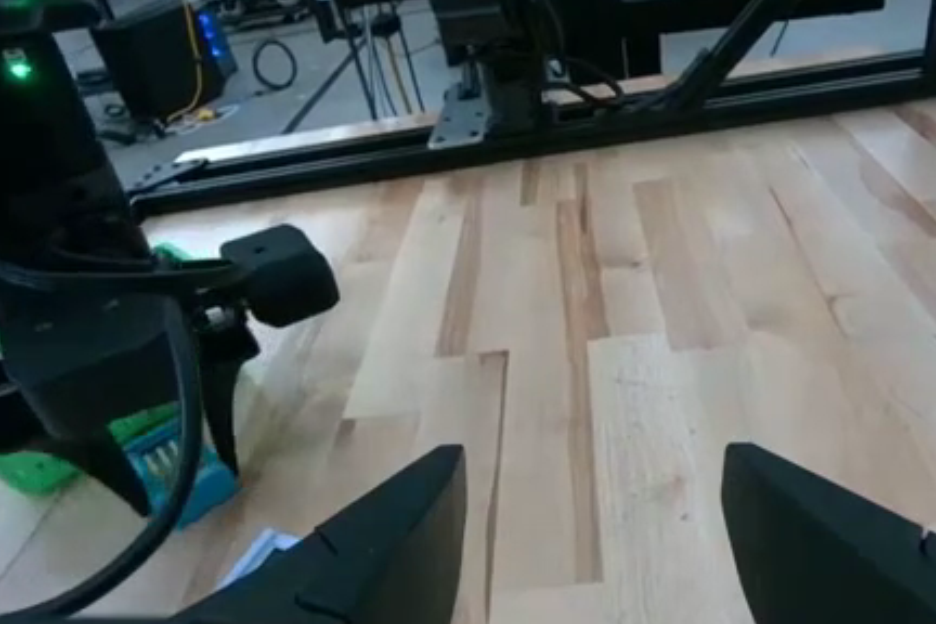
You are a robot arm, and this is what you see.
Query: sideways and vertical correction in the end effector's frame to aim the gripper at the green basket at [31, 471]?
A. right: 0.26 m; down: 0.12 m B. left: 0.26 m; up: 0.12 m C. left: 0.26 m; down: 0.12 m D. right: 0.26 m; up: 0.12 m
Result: C.
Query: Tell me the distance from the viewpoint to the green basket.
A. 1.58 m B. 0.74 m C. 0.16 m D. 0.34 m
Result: D.
